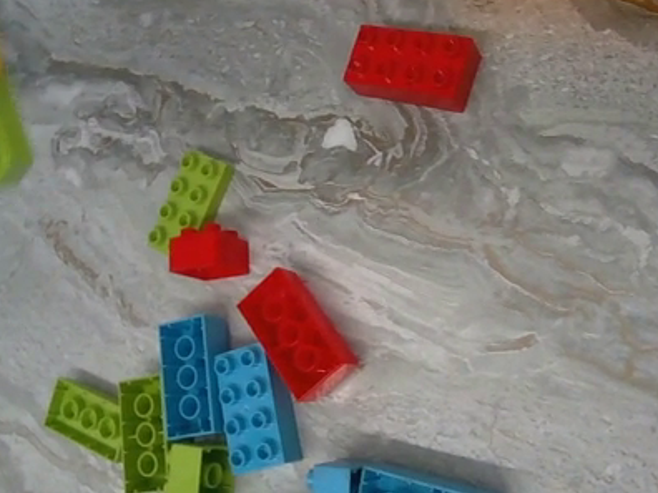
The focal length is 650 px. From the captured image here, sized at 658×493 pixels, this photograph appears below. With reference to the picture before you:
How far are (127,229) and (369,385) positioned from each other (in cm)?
19.5

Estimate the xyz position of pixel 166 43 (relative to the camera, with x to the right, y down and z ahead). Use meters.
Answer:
(-0.104, -0.130, 0.440)

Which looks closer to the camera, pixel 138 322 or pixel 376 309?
pixel 376 309

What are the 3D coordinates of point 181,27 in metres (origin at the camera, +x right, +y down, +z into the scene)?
(-0.093, -0.140, 0.436)

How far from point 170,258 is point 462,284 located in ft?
0.524

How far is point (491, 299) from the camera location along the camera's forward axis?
1.002 ft

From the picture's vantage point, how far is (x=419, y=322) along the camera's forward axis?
0.320 m

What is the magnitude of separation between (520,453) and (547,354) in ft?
0.155

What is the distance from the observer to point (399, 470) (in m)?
0.299

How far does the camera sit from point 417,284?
32.4cm

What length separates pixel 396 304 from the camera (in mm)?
328

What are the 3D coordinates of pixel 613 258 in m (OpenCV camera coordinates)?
(0.128, 0.005, 0.283)

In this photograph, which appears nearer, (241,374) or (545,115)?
(545,115)

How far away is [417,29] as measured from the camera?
1.165 feet

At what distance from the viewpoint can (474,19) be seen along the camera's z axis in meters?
0.341

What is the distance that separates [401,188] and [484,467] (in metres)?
0.146

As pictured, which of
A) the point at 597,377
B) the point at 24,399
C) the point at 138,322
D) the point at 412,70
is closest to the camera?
the point at 597,377

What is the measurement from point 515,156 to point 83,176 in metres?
0.288

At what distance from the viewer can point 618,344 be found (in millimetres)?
274

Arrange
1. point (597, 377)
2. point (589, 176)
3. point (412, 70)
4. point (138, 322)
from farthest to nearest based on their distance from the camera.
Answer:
point (138, 322) → point (412, 70) → point (589, 176) → point (597, 377)

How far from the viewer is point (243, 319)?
14.50 inches

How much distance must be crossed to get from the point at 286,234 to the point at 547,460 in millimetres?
182

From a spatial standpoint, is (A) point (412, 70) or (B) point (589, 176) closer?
(B) point (589, 176)
